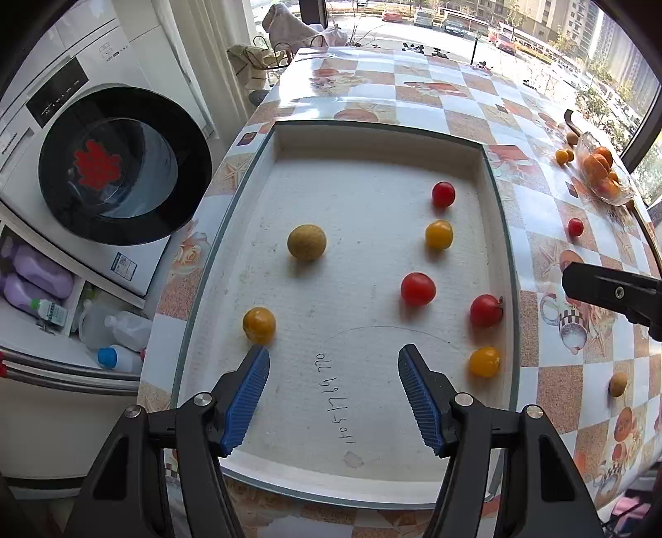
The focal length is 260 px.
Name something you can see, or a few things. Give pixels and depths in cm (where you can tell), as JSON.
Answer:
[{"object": "washing machine", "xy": [103, 157]}, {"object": "yellow tomato", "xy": [259, 325], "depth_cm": 15.4}, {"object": "tan round fruit", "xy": [306, 242], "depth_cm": 17.0}, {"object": "white tray", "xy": [372, 140], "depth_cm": 21.9}]

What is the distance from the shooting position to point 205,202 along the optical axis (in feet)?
0.753

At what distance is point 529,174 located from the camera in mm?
218

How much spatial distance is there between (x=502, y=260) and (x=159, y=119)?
579 mm

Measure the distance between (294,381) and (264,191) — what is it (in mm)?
167

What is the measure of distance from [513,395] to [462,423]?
8.9 cm

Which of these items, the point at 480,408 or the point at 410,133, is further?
the point at 410,133

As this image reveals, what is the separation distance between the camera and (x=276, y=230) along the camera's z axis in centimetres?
20.3

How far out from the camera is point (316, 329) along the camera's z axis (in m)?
0.170

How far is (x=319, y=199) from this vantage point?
21.1 cm

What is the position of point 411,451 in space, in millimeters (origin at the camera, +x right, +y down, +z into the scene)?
(51, 110, 135)

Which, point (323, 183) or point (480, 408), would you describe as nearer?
point (480, 408)

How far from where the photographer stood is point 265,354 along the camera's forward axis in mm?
111

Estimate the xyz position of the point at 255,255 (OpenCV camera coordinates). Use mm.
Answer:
(-62, -22, 196)

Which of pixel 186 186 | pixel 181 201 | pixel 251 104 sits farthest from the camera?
pixel 251 104

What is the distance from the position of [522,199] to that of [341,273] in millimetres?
211

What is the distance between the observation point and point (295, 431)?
145mm

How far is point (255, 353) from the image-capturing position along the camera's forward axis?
0.106m
